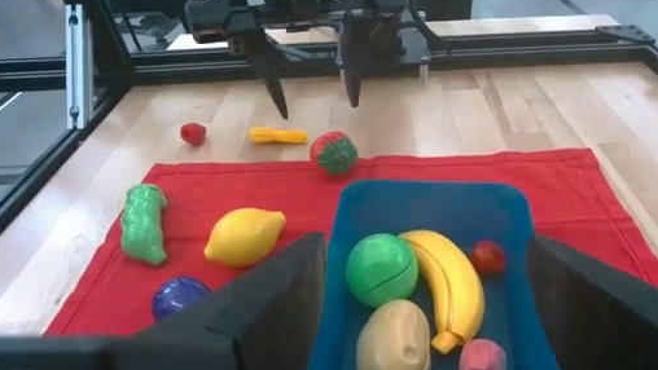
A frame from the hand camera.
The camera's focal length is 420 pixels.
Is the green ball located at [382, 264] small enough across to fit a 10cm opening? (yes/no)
yes

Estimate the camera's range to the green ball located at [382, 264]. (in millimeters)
266mm

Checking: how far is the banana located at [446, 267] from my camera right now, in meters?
0.279m

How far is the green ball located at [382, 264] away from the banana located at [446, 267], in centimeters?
4.4cm

